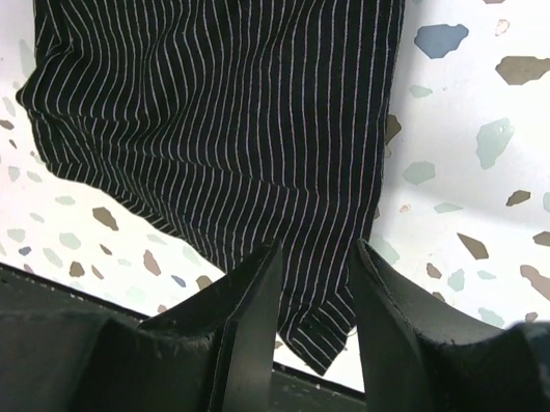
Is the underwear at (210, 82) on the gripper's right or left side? Left.
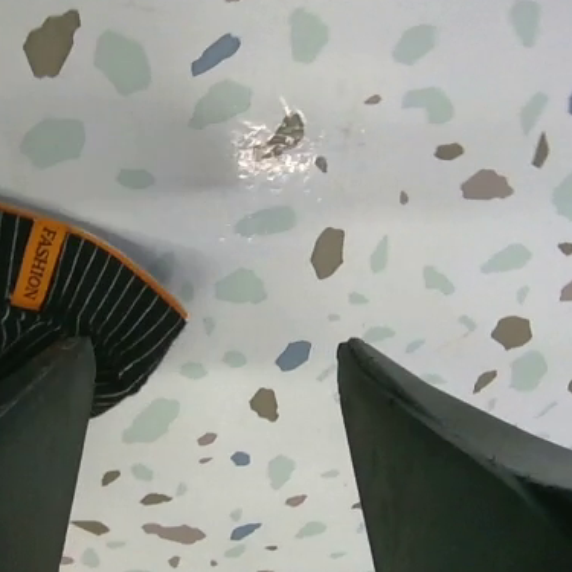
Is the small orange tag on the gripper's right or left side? Left.
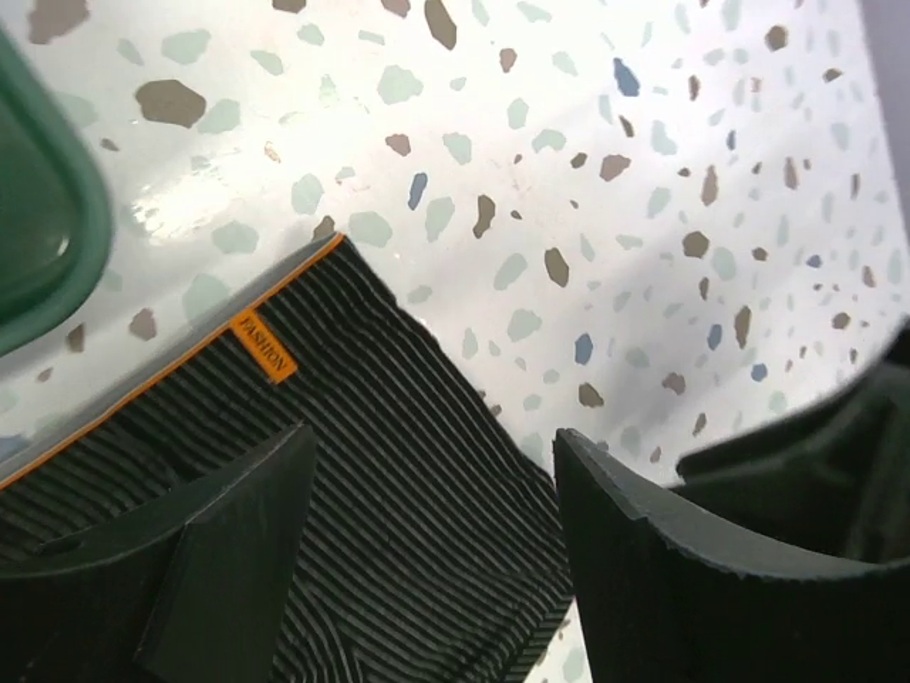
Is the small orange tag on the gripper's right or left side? Left.
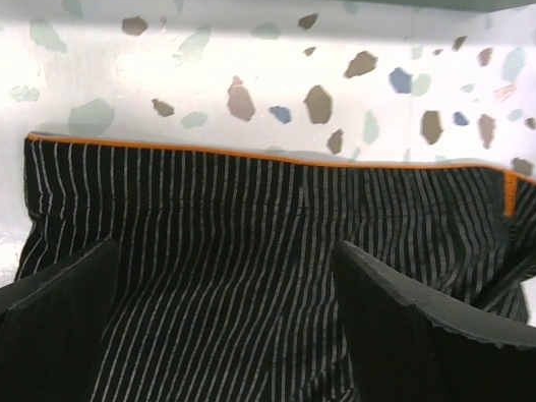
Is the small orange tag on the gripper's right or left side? Right.
